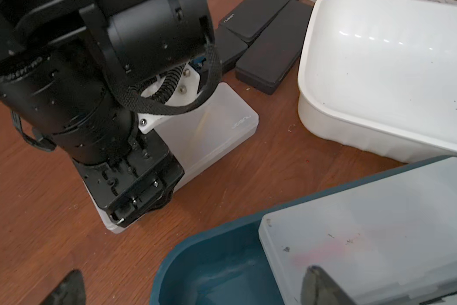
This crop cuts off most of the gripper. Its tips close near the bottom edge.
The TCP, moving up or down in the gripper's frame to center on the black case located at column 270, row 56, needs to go 3.5 centimetres down.
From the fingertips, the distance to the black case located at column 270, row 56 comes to 40.5 centimetres.
